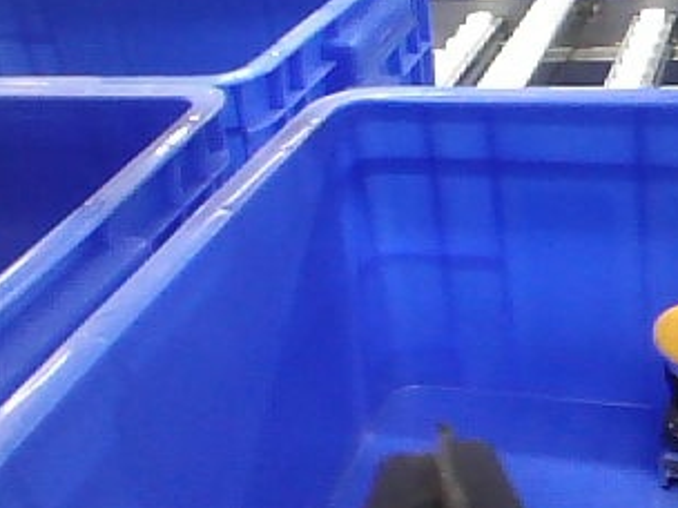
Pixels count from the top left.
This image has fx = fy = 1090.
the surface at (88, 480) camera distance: 31 centimetres
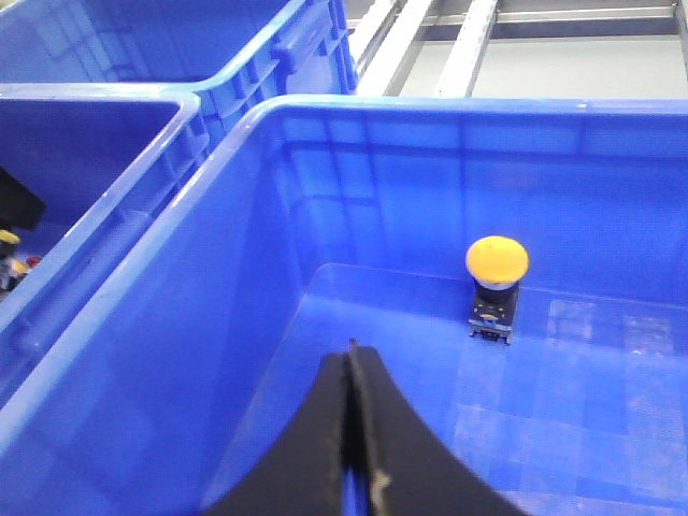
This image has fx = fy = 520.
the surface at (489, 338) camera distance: 37 centimetres
